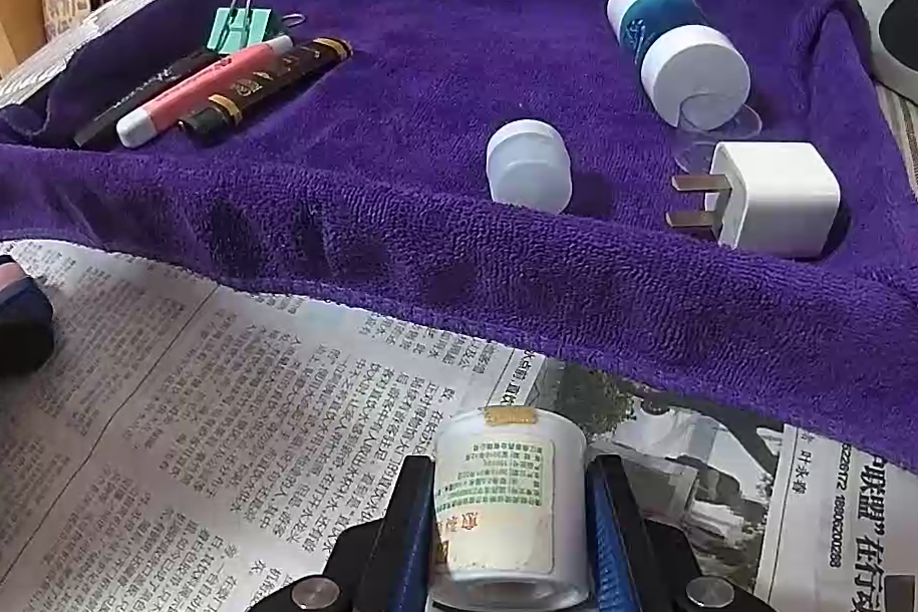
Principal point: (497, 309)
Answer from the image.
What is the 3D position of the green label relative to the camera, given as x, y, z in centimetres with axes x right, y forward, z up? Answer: [0.0, 9.5, -3.1]
